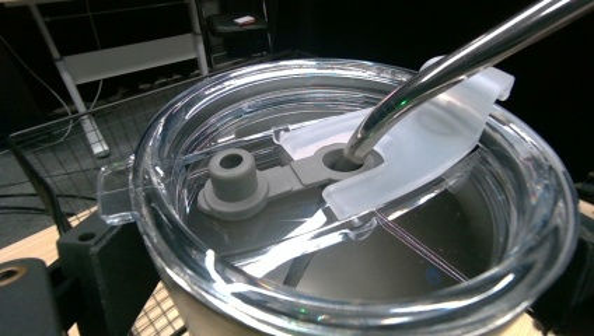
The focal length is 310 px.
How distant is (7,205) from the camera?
4.205ft

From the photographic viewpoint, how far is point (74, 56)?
1.580 metres

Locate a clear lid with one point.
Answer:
[212,210]

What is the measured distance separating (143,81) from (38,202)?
1073 mm

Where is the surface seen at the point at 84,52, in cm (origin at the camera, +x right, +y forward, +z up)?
(-113.9, 161.7, 62.2)

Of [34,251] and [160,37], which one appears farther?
[160,37]

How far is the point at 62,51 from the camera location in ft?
5.109

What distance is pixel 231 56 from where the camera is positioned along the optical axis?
2352 mm

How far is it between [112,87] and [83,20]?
48.8cm

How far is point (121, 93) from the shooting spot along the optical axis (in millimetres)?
2012

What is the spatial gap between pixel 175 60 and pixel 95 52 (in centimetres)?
43.5

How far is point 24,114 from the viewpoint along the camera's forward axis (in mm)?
1421

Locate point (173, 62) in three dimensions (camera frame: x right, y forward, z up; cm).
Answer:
(-78.4, 191.2, 67.1)

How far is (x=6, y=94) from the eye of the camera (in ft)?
4.428

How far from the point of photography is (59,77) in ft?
5.377

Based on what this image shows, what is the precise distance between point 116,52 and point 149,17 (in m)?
0.272
